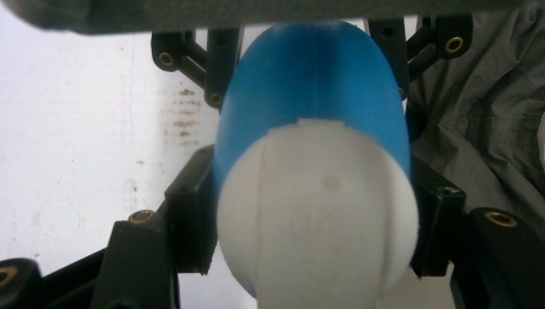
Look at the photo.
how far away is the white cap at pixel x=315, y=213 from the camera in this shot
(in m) 0.053 m.
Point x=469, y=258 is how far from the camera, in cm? 6.9 cm.
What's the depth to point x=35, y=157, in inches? 12.4 in.
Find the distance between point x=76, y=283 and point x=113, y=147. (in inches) 11.1 in.
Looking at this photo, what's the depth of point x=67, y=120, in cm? 31.0 cm.
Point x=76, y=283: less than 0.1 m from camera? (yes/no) Yes.
